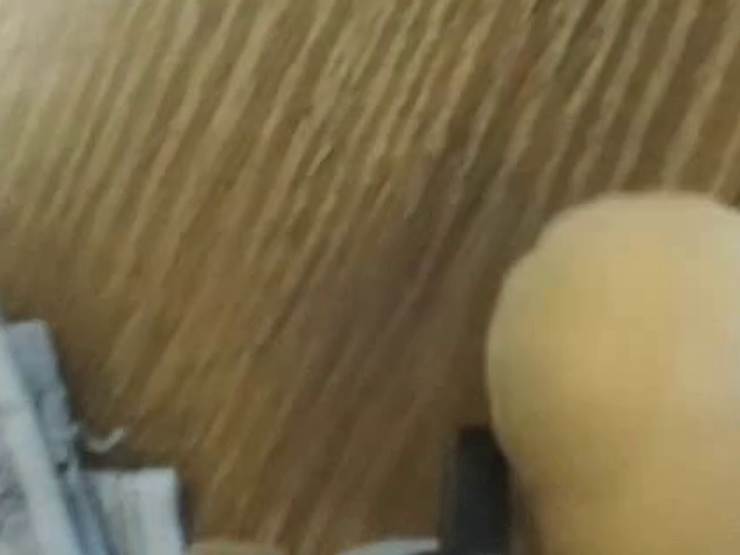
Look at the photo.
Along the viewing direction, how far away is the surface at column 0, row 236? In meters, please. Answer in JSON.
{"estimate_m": 0.169}
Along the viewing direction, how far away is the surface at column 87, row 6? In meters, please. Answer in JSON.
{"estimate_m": 0.168}
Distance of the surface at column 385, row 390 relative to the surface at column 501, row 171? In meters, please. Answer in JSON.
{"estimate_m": 0.034}
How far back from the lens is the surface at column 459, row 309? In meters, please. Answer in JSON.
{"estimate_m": 0.174}
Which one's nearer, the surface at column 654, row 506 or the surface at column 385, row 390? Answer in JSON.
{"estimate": "surface at column 654, row 506"}
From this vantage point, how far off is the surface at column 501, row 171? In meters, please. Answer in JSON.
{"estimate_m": 0.174}
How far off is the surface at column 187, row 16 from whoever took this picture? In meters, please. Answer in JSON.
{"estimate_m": 0.170}
